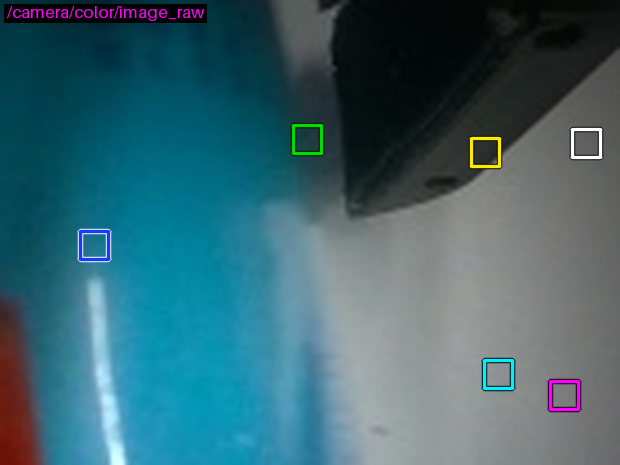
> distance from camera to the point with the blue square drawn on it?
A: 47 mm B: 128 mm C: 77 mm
A
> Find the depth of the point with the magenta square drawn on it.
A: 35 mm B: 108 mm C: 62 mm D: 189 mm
B
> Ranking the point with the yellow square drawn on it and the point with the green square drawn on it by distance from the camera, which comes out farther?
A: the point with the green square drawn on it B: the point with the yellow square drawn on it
A
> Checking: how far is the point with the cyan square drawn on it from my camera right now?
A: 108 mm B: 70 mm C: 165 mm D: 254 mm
A
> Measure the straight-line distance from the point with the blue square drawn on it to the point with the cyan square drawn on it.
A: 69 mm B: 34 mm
A
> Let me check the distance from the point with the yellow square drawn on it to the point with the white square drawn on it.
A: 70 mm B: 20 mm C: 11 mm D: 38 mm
D
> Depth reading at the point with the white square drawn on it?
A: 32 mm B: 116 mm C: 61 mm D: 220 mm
B
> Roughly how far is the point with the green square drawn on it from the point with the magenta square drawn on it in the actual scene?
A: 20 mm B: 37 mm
B
